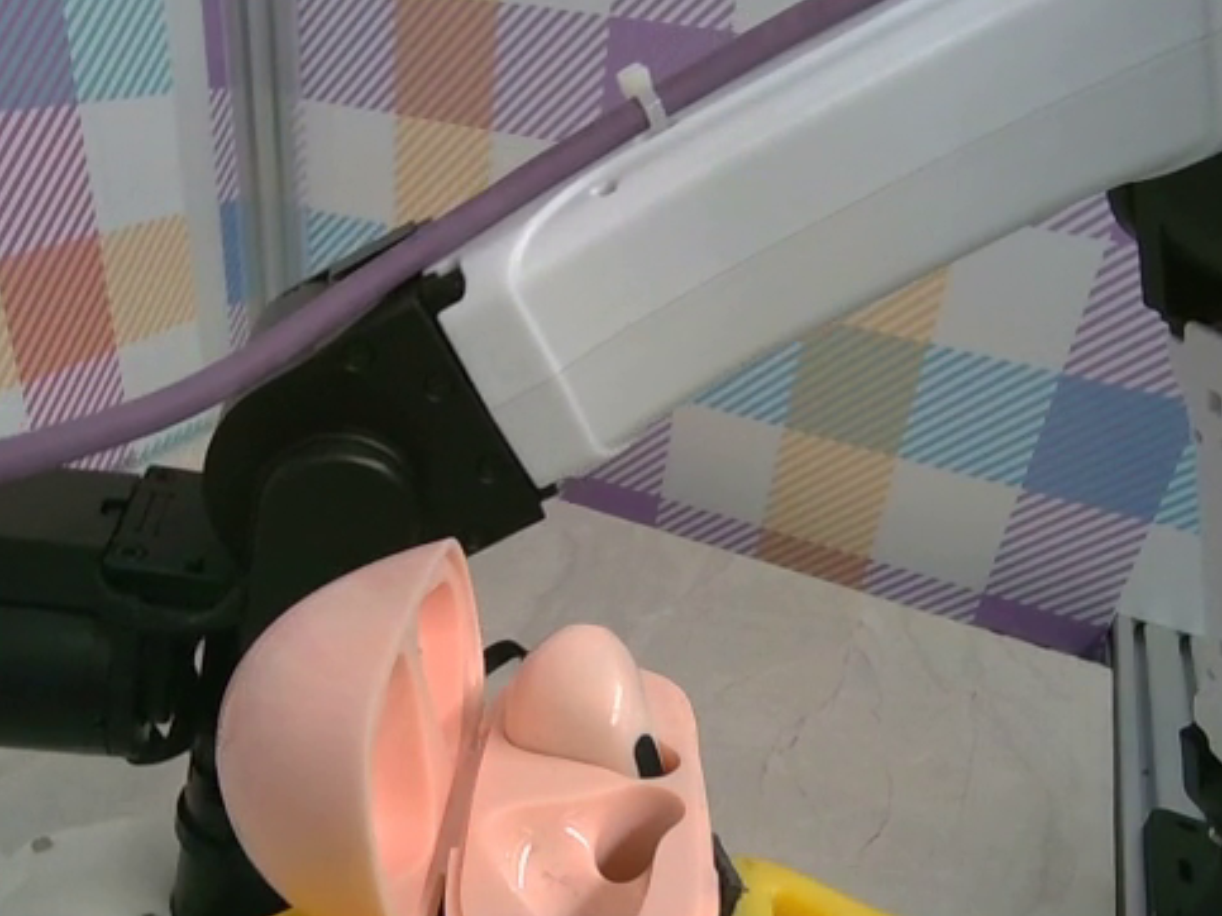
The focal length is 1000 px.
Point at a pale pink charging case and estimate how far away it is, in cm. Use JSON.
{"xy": [383, 803], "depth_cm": 7.6}
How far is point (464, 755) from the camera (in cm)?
9.0
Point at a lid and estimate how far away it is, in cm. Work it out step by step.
Position in the image: (350, 714)
Edge pixels: (306, 912), (386, 560)
Apparent size = √((386 - 306)² + (912 - 560)²) = 361 px
Actual size ≈ 2.8 cm
Depth = focal length · actual size / apparent size = 1000 · 2.8 / 361 = 7.8 cm
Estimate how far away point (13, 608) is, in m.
0.233
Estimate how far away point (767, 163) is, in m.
0.201
